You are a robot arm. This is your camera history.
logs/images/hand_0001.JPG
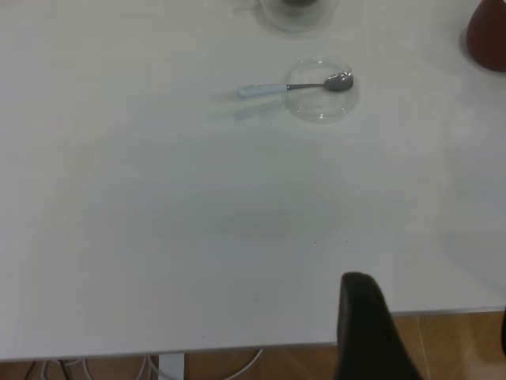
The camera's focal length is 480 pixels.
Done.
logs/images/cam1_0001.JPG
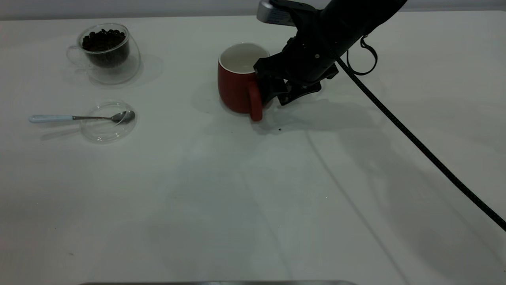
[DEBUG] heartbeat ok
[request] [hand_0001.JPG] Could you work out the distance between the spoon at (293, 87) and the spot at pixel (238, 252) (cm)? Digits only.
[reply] 20.8
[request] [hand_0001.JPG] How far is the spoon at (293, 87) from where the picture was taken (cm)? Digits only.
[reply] 56.2
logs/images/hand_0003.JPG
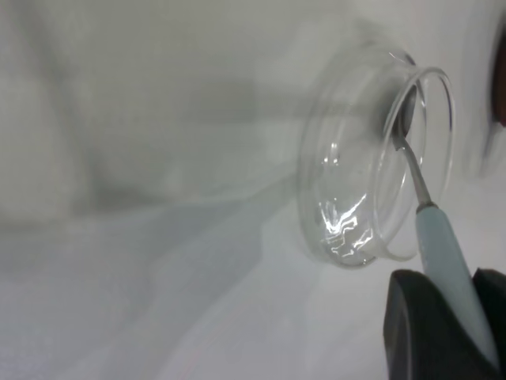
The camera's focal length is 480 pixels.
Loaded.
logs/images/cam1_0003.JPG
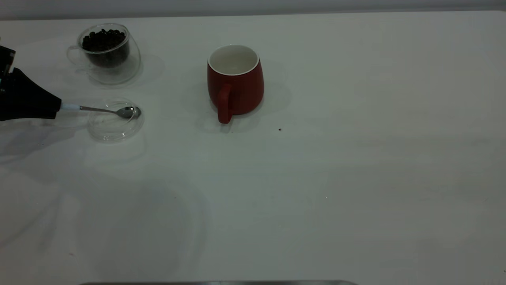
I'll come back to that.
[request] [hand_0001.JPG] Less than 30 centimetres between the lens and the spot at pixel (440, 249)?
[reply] No.
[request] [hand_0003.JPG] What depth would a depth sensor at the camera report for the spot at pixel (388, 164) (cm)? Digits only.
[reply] 22.5
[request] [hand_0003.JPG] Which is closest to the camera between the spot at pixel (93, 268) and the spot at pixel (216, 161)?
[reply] spot at pixel (93, 268)
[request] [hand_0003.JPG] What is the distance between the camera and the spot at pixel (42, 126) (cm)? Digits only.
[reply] 10.2
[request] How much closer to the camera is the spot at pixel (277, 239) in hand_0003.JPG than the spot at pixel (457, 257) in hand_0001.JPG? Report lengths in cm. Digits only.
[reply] 30.4
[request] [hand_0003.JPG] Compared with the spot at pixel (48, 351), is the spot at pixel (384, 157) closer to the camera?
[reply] No.
